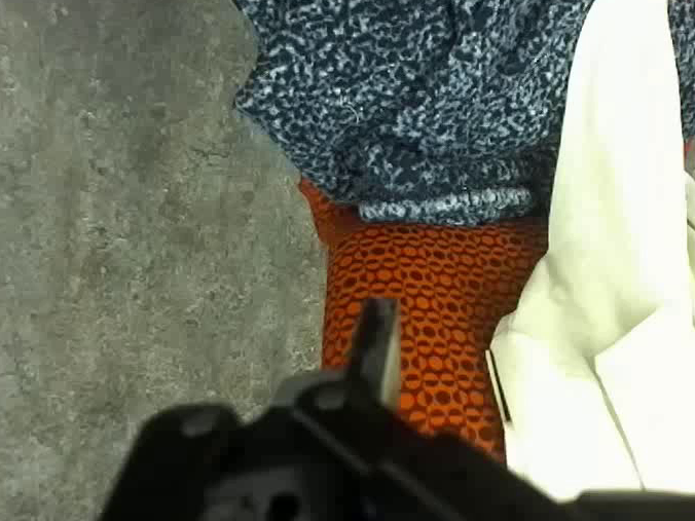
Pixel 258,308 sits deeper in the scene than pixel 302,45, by 931mm.
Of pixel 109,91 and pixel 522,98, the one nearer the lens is pixel 522,98.
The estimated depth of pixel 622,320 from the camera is 606mm.
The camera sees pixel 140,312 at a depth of 1553mm.
